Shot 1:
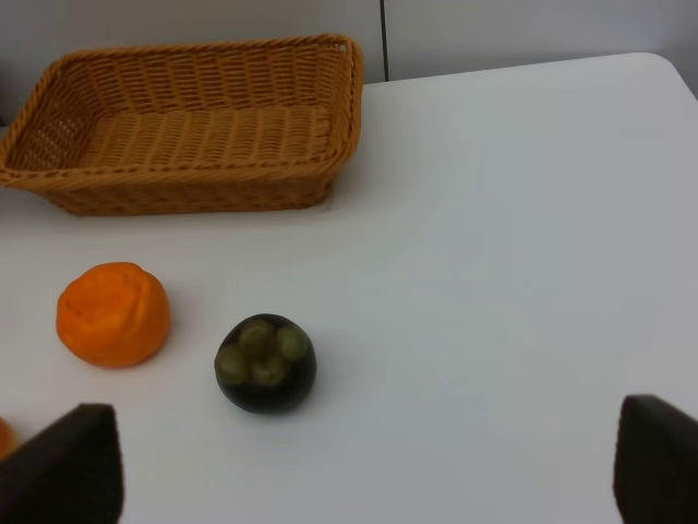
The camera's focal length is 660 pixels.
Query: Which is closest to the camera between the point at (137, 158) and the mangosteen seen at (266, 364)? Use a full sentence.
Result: Checking the point at (137, 158) against the mangosteen seen at (266, 364), the one with less depth is the mangosteen seen at (266, 364).
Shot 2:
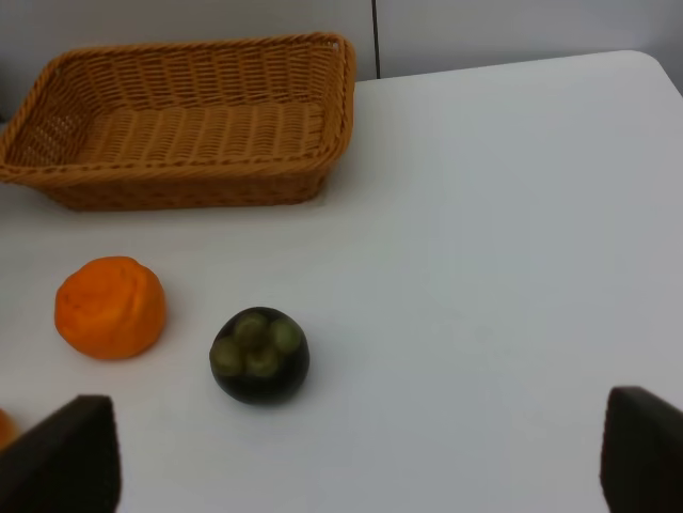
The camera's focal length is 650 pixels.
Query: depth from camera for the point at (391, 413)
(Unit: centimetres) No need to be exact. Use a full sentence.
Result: The distance from the camera to the point at (391, 413) comes out to 40 cm.
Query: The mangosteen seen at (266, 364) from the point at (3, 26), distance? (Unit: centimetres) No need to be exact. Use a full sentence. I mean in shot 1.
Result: The direct distance between the mangosteen seen at (266, 364) and the point at (3, 26) works out to 48 cm.
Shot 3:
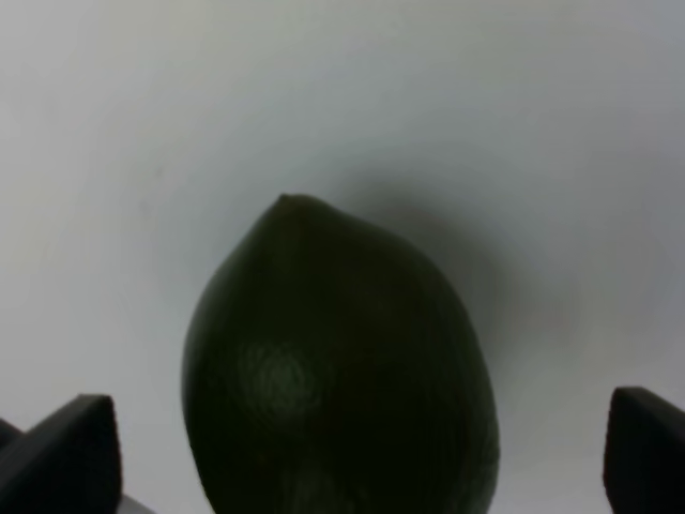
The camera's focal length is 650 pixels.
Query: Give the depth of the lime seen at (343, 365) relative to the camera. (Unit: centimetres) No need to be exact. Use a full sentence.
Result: The depth of the lime seen at (343, 365) is 10 cm.
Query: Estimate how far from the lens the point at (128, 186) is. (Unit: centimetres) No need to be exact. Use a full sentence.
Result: In camera coordinates, the point at (128, 186) has a depth of 16 cm.
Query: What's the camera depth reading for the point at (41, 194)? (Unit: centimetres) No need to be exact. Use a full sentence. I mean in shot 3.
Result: The point at (41, 194) sits 17 cm from the camera.
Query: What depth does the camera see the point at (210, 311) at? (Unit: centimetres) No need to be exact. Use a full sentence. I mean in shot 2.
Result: Relative to the camera, the point at (210, 311) sits at a depth of 47 cm.
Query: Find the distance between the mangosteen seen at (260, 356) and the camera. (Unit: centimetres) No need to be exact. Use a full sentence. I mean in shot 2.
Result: From the lens, the mangosteen seen at (260, 356) is about 39 cm away.
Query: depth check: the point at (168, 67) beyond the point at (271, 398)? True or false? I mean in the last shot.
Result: True.
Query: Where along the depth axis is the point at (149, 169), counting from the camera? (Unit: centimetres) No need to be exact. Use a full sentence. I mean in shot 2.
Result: The point at (149, 169) lies at roughly 47 cm from the camera.
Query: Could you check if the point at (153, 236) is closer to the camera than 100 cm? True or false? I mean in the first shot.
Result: True.
